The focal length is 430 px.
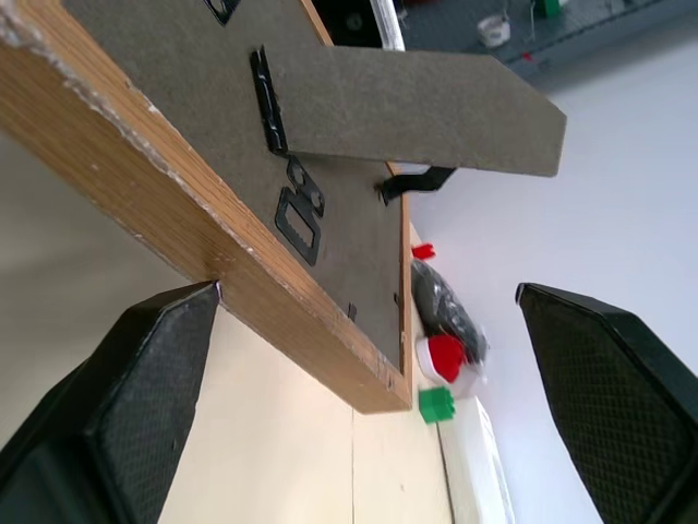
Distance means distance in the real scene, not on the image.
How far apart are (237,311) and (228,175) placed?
0.03 m

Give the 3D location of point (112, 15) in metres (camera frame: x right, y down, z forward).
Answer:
(-0.044, -0.046, 0.080)

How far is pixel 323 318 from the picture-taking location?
0.11m

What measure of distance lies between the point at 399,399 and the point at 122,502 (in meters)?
0.11

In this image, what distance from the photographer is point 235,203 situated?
3.65 inches

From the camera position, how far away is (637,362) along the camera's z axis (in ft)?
0.20

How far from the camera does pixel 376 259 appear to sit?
19.0 centimetres

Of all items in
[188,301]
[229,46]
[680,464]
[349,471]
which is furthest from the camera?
[349,471]

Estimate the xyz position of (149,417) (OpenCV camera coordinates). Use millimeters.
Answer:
(-29, 24, 65)

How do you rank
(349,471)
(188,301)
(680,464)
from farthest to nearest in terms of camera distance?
(349,471)
(188,301)
(680,464)

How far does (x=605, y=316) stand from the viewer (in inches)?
2.82

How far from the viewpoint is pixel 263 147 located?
120 mm

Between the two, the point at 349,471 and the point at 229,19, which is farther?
the point at 349,471

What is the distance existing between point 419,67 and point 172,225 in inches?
3.52

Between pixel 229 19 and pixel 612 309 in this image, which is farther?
pixel 229 19

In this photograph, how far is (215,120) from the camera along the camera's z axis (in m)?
0.10

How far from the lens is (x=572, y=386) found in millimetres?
79

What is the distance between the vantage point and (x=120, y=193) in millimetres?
80

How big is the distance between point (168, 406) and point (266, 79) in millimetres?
96

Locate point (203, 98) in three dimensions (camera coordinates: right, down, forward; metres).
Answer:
(-0.033, -0.038, 0.100)

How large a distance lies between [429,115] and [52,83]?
100 millimetres

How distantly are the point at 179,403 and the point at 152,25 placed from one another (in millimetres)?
77
